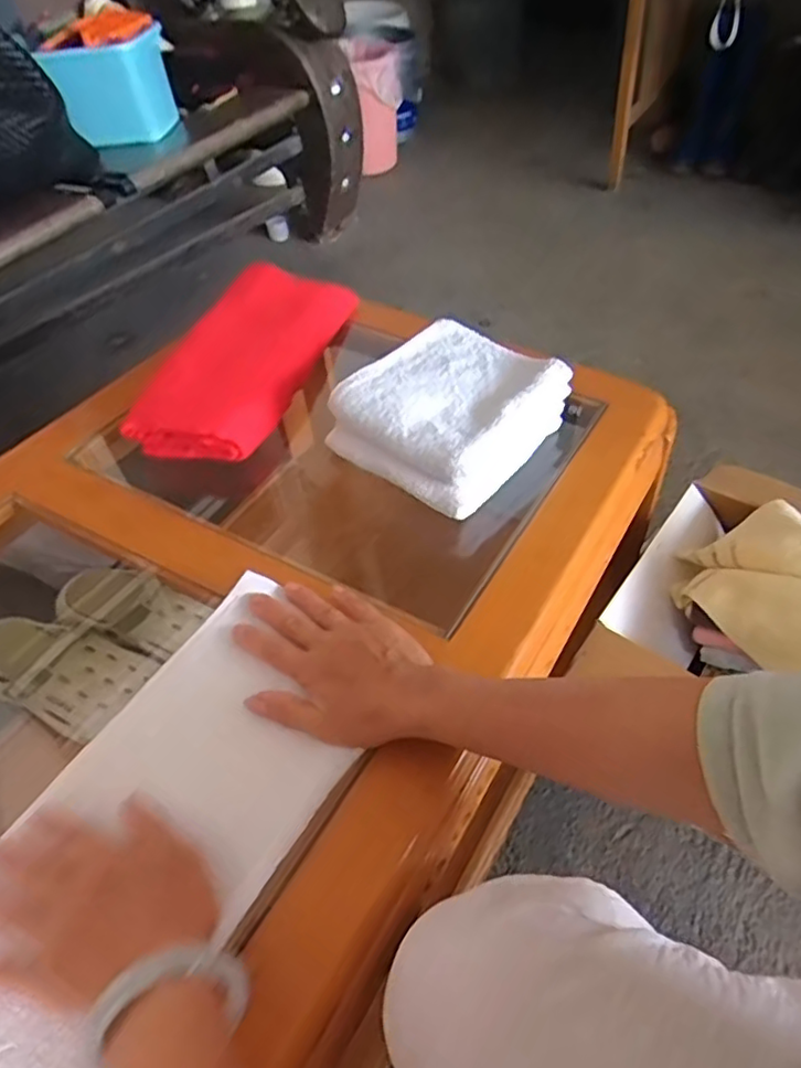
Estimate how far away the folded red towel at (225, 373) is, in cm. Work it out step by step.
Opposite edges: (306, 278), (169, 460)
True size ≈ 24.9 cm
Size in the image = √((306 − 169)² + (460 − 278)²) = 228 px
Focal length ≈ 680 px
Distance from the camera = focal length × true size ÷ size in the image = 680 × 24.9 ÷ 228 = 74.3 cm
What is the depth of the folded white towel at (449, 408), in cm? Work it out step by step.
Opposite edges: (344, 378), (515, 474)
True size ≈ 19.2 cm
Size in the image = √((515 − 344)² + (474 − 378)²) = 196 px
Distance from the camera = focal length × true size ÷ size in the image = 680 × 19.2 ÷ 196 = 66.6 cm
